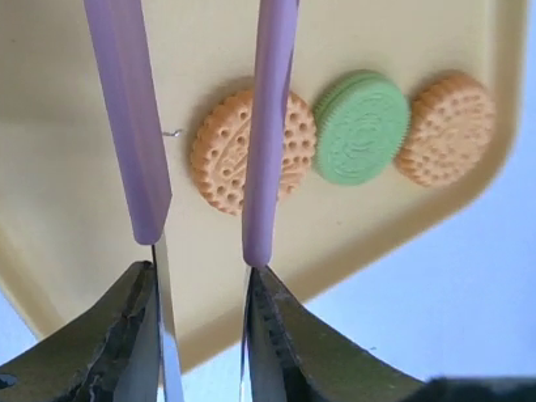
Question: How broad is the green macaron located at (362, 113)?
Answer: About 4.3 cm

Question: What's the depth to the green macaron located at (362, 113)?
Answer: About 21.6 cm

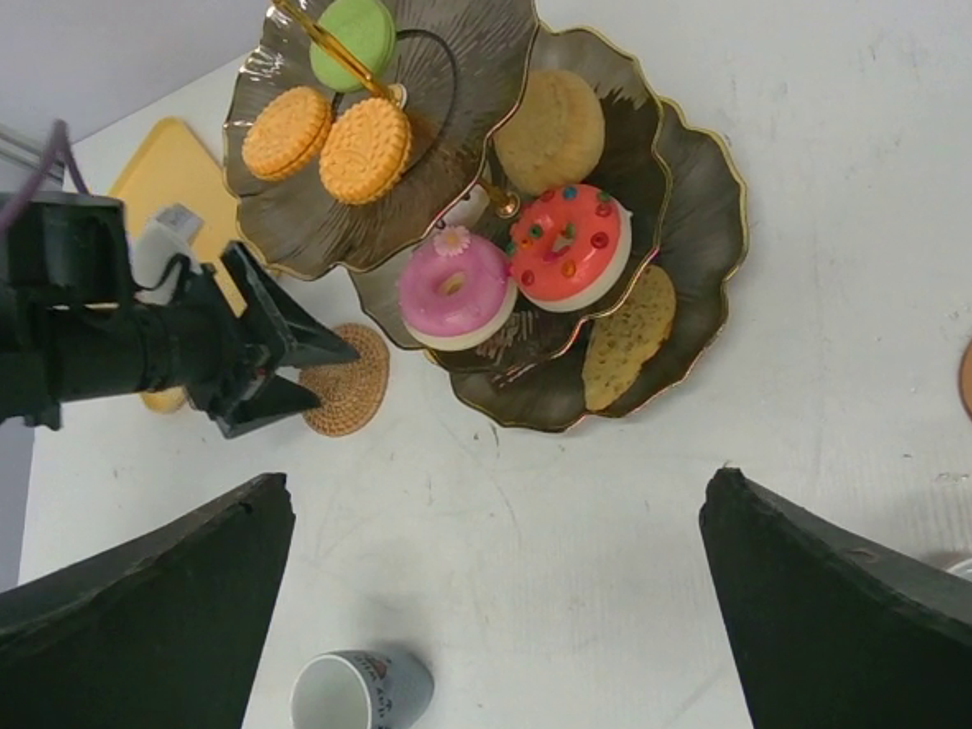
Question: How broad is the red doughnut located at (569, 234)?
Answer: About 6.4 cm

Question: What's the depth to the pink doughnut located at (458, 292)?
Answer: About 38.7 cm

